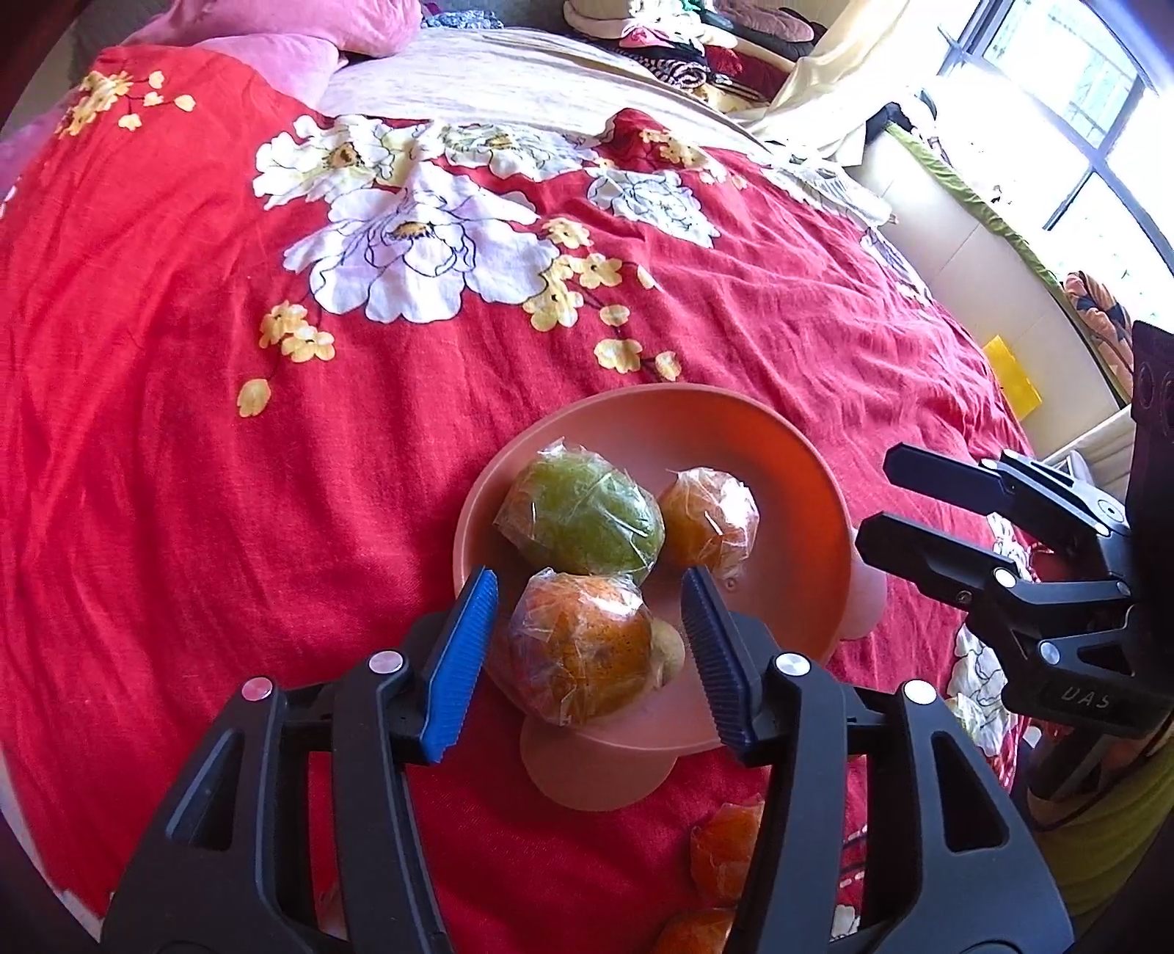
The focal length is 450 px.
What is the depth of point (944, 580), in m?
0.09
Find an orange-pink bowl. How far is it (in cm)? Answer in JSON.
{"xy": [793, 470], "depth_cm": 18.4}
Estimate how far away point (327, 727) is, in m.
0.06
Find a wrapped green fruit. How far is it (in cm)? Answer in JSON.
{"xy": [580, 514], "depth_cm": 13.6}
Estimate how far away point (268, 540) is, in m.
0.12
